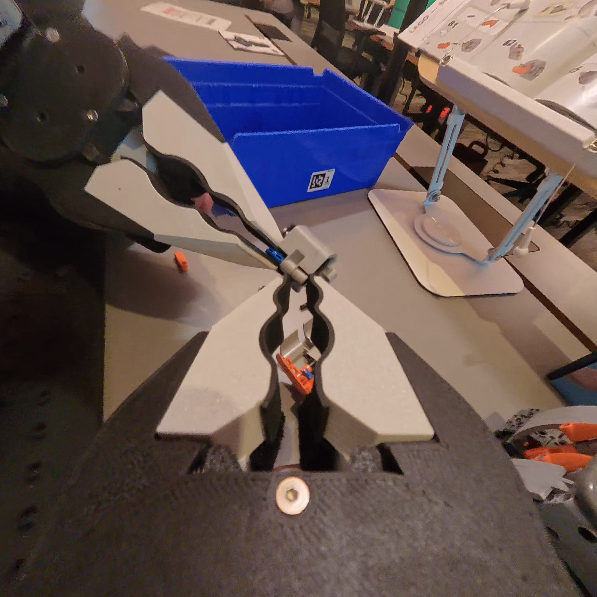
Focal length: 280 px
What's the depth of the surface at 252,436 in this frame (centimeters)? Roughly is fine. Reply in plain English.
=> From the viewpoint of this photo, the surface at 252,436 is 7 cm away.
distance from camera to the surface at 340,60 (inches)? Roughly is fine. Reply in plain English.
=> From where the picture was taken, the surface at 340,60 is about 87 in away.
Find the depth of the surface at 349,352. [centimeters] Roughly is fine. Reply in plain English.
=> The depth of the surface at 349,352 is 9 cm.
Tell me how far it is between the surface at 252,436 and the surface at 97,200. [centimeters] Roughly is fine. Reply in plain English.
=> Straight-line distance, the surface at 252,436 to the surface at 97,200: 14 cm.
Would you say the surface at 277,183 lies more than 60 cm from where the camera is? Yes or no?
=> No
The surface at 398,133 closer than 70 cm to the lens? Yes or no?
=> Yes
